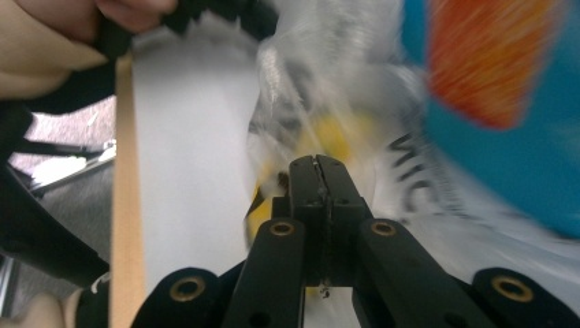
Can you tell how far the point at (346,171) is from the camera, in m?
0.097

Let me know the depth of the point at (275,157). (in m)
0.158

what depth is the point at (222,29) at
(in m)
0.238

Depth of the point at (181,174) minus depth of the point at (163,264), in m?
0.027

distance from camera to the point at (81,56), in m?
0.213

